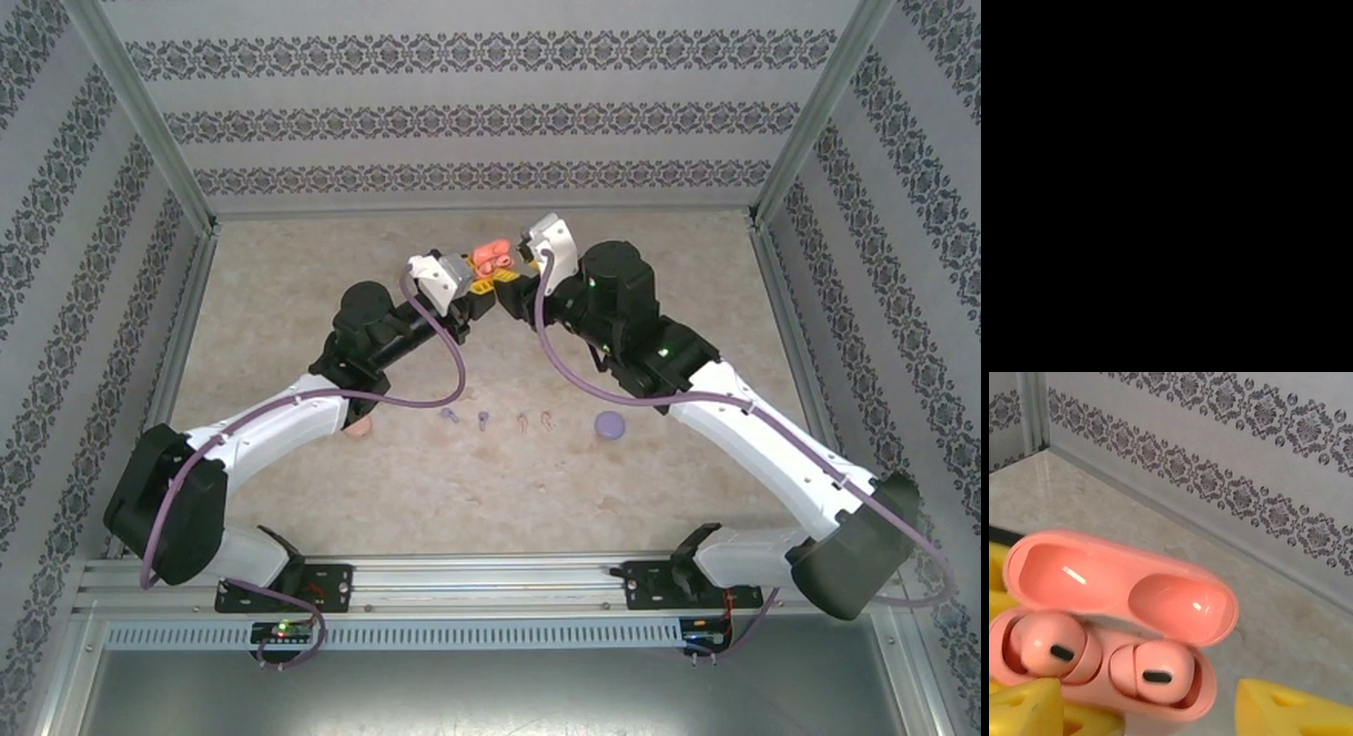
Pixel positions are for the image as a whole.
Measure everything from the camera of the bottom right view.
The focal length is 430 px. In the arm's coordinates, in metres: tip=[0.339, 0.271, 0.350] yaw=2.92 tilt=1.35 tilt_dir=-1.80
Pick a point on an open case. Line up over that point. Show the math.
Open case: at (1163, 709)
Going straight down, the gripper lands at: (1146, 724)
Error right in the image ~ 0.004 m
Error up in the image ~ 0.004 m
Image right, in the arm's axes = (cos(yaw), sin(yaw)) = (cos(2.92), sin(2.92)) = (-0.976, 0.220)
Image up, in the arm's axes = (-sin(yaw), cos(yaw)) = (-0.220, -0.976)
Move = error right * image right + error up * image up = 0.004 * (-0.976, 0.220) + 0.004 * (-0.220, -0.976) = (-0.005, -0.003) m
Target = tip + move = (0.339, 0.271) + (-0.005, -0.003) = (0.334, 0.268) m
Length of the move = sqrt((-0.005)**2 + (-0.003)**2) = 0.006 m
Lined up to begin with (within 0.02 m)? 0.006 < 0.02, so yes
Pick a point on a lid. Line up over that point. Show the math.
Lid: at (1120, 583)
Going straight down, the gripper lands at: (1146, 724)
Error right in the image ~ -0.008 m
Error up in the image ~ 0.025 m
Image right, in the arm's axes = (cos(yaw), sin(yaw)) = (cos(2.92), sin(2.92)) = (-0.976, 0.220)
Image up, in the arm's axes = (-sin(yaw), cos(yaw)) = (-0.220, -0.976)
Move = error right * image right + error up * image up = -0.008 * (-0.976, 0.220) + 0.025 * (-0.220, -0.976) = (0.002, -0.026) m
Target = tip + move = (0.339, 0.271) + (0.002, -0.026) = (0.341, 0.245) m
Length of the move = sqrt(0.002**2 + (-0.026)**2) = 0.026 m
Lined up to begin with (within 0.02 m)? 0.026 >= 0.02, so no
